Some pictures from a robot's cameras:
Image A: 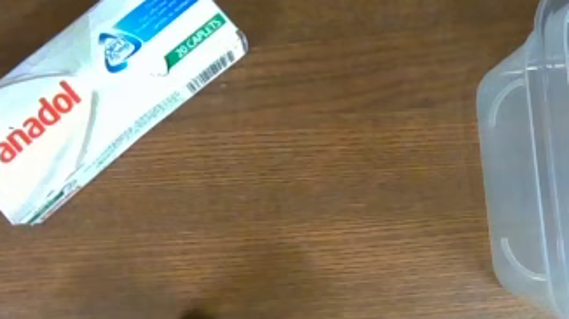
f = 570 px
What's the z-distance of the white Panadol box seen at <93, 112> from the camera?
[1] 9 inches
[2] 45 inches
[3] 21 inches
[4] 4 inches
[1]
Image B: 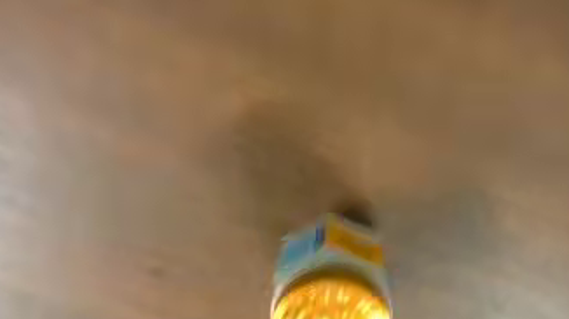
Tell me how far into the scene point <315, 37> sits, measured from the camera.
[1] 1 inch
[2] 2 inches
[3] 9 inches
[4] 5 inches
[3]
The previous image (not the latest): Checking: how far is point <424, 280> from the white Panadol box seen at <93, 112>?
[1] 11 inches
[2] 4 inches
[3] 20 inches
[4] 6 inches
[4]
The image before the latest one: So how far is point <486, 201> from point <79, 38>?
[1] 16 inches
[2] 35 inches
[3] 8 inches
[3]
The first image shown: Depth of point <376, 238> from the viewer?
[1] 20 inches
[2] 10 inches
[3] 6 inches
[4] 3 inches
[2]
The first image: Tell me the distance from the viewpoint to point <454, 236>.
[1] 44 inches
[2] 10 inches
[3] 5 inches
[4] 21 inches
[2]
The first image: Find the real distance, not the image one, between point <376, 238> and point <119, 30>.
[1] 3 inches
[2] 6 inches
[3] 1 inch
[2]
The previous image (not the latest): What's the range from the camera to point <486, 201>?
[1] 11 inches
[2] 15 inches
[1]
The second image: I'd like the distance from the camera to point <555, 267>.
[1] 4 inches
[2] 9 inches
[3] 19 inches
[2]
